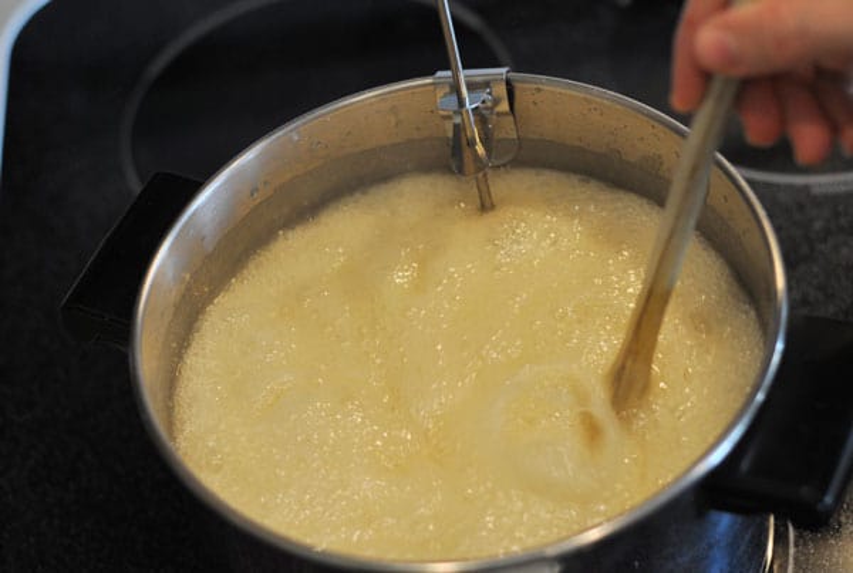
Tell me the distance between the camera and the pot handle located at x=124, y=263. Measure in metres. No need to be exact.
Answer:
Approximately 0.56 m.
